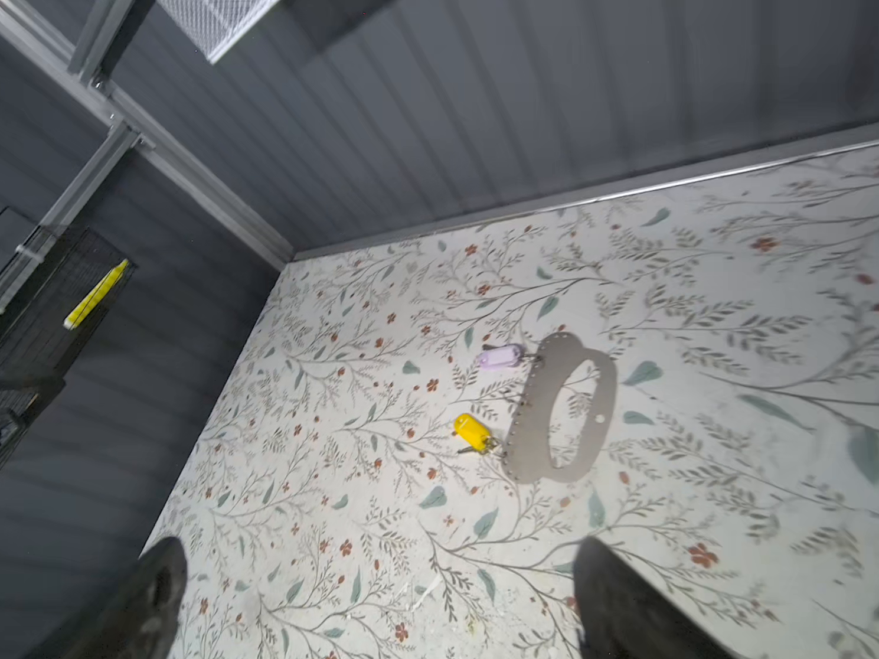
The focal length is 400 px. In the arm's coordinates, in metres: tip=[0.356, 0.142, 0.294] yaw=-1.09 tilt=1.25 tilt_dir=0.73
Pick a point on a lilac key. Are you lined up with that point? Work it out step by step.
Lilac key: pixel (500, 358)
Where the gripper would land if lowered straight down: (629, 654)
Offset right in the image: about -0.041 m
Offset up in the image: about 0.249 m
Image right, in the arm's axes = (cos(yaw), sin(yaw)) = (cos(-1.09), sin(-1.09)) = (0.462, -0.887)
Image up, in the arm's axes = (-sin(yaw), cos(yaw)) = (0.887, 0.462)
Move = offset right * image right + offset up * image up = -0.041 * (0.462, -0.887) + 0.249 * (0.887, 0.462) = (0.202, 0.151) m
Goal = tip + move = (0.356, 0.142) + (0.202, 0.151) = (0.558, 0.293) m
Distance to move = sqrt(0.202^2 + 0.151^2) = 0.252 m
Lined up (within 0.02 m)? 0.252 >= 0.02, so no
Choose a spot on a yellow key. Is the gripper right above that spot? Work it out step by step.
Yellow key: pixel (473, 431)
Where the gripper would land if lowered straight down: (629, 654)
Offset right in the image: about -0.084 m
Offset up in the image: about 0.177 m
Image right, in the arm's axes = (cos(yaw), sin(yaw)) = (cos(-1.09), sin(-1.09)) = (0.462, -0.887)
Image up, in the arm's axes = (-sin(yaw), cos(yaw)) = (0.887, 0.462)
Move = offset right * image right + offset up * image up = -0.084 * (0.462, -0.887) + 0.177 * (0.887, 0.462) = (0.118, 0.156) m
Goal = tip + move = (0.356, 0.142) + (0.118, 0.156) = (0.474, 0.298) m
Distance to move = sqrt(0.118^2 + 0.156^2) = 0.196 m
Lined up (within 0.02 m)? 0.196 >= 0.02, so no
